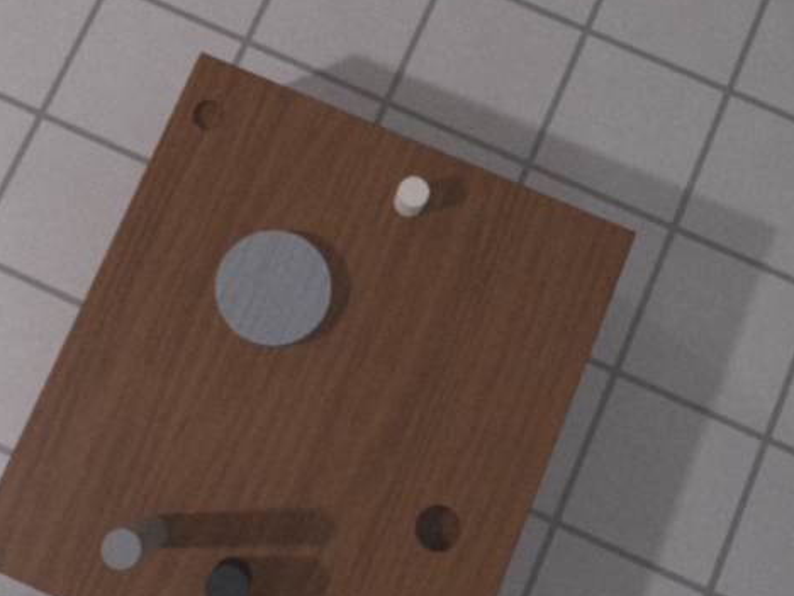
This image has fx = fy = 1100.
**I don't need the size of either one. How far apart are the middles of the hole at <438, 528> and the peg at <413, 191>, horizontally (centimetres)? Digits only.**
9

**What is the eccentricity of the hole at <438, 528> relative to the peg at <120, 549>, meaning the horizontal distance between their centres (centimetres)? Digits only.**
8

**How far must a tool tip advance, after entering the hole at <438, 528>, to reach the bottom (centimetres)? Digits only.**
1

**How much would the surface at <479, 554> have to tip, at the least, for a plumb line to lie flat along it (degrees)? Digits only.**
90

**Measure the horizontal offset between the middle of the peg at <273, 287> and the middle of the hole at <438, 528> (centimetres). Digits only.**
8

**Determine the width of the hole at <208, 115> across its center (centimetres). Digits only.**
1

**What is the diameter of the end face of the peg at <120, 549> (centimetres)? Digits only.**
1

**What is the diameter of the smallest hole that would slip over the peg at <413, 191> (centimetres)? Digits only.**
1

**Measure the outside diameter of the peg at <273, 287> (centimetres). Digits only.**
3

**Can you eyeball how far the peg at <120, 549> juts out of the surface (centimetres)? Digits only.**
5

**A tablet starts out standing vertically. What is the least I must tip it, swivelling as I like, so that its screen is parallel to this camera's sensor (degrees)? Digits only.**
81

